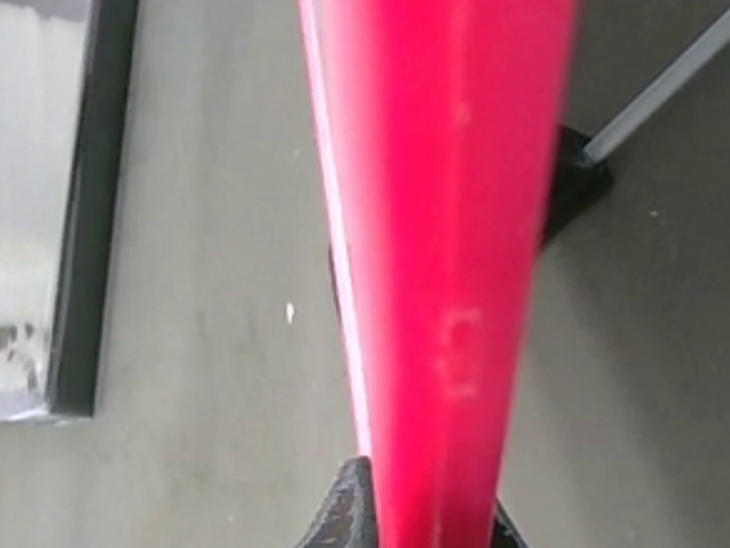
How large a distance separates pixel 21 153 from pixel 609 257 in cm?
39.9

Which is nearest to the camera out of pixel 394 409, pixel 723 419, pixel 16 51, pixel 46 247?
pixel 394 409

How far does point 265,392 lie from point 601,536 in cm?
14.4

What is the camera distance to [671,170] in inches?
7.62

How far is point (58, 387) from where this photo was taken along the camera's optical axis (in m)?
0.418

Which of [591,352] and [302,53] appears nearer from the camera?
[591,352]

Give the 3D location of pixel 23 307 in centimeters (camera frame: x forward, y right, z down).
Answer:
(46.8, -15.8, 1.6)

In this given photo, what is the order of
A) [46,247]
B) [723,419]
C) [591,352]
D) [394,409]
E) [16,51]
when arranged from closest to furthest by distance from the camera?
[394,409] < [723,419] < [591,352] < [46,247] < [16,51]

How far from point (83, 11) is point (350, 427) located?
277mm

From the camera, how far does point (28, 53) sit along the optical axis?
0.543m

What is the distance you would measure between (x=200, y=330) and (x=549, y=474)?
0.584 ft

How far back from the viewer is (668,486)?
18.0cm

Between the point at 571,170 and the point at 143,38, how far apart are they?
0.937 ft

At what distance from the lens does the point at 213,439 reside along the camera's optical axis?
333 mm

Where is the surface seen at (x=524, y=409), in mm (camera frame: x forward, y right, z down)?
(216, 36, 31)

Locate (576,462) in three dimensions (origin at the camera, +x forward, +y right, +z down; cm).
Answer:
(20.0, 4.5, 4.0)

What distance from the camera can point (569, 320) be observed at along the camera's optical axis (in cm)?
20.9

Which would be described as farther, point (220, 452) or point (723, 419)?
point (220, 452)

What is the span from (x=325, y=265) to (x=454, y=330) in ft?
0.771

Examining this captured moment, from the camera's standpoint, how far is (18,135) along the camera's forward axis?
53.2cm

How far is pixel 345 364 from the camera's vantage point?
10.85 inches

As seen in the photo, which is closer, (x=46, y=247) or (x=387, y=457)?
(x=387, y=457)

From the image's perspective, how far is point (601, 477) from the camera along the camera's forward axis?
19.4cm
